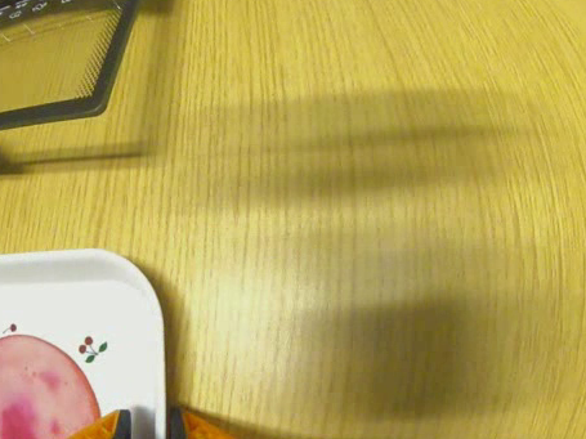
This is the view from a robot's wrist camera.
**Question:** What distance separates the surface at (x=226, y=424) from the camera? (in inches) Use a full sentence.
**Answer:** Along the camera's viewing axis, the surface at (x=226, y=424) is 5.6 inches out.

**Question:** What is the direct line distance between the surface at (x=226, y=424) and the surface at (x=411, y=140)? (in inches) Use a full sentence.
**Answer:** The 3D distance between the surface at (x=226, y=424) and the surface at (x=411, y=140) comes to 6.0 inches.

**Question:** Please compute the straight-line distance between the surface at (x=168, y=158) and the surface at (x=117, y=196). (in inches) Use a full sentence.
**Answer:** Taking depth into account, the surface at (x=168, y=158) and the surface at (x=117, y=196) are 1.2 inches apart.

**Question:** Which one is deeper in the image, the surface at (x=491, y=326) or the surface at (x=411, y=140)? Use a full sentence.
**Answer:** Of the surface at (x=411, y=140) and the surface at (x=491, y=326), the more distant from the viewpoint is the surface at (x=411, y=140).

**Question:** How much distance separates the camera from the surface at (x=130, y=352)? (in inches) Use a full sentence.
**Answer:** The z-distance from the camera to the surface at (x=130, y=352) is 5.7 inches.

